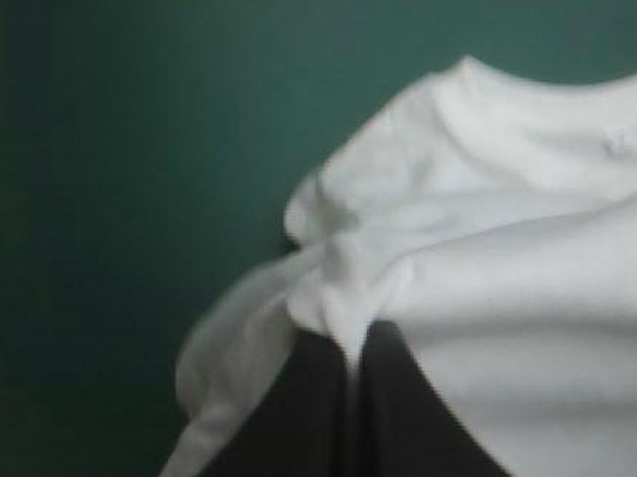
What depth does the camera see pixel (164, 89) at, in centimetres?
About 38.0 cm.
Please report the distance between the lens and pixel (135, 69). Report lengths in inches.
About 15.0 in.
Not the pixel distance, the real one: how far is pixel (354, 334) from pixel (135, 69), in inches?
About 12.1 in.
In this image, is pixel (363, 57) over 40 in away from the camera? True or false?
False.
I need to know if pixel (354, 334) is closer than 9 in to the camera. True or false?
True.
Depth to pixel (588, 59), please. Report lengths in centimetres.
About 39.6 cm.
